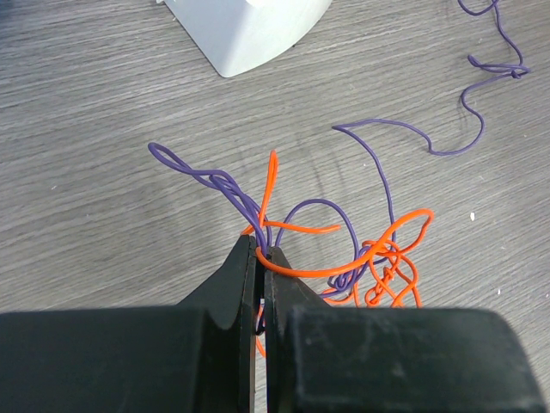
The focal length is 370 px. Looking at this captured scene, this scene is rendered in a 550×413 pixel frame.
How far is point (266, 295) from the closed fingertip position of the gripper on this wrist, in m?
0.06

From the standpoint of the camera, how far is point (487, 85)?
11.06 inches

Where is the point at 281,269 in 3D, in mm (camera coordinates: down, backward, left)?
(18, -107, -2)

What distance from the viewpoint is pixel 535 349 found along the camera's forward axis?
0.29m

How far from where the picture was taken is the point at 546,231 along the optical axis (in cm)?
29.6

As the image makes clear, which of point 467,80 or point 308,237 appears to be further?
point 467,80

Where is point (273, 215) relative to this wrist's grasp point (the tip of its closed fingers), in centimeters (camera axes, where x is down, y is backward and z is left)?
(-1.3, -7.8, -0.5)

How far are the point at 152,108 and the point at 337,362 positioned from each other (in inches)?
7.96

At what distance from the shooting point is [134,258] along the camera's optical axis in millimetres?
203

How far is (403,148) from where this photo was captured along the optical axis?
257mm

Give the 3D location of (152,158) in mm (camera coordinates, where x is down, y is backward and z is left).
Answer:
(-27, -207, 69)

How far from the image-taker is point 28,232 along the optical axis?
7.37 inches

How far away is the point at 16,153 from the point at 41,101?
0.097 ft

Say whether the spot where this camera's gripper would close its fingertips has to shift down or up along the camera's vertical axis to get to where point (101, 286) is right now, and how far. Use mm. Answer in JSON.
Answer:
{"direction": "down", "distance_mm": 24}

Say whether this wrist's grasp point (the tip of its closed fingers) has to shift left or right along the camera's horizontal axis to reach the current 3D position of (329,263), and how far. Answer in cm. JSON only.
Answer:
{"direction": "right", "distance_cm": 4.0}

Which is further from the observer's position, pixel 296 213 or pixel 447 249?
pixel 447 249

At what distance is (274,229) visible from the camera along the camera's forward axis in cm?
22.7

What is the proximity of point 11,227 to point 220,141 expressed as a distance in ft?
0.39

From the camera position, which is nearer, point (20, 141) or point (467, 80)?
point (20, 141)

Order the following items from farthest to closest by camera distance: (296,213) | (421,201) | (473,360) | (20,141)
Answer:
(421,201)
(296,213)
(20,141)
(473,360)

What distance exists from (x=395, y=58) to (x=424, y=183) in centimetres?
8.9

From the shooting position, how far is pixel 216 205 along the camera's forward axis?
0.711ft

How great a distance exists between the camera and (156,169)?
0.21 m

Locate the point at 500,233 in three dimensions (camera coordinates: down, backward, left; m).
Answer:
(0.021, -0.282, -0.171)

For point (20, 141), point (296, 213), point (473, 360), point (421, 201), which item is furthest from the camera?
point (421, 201)

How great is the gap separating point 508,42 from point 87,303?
34.6 cm

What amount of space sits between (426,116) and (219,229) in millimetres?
166
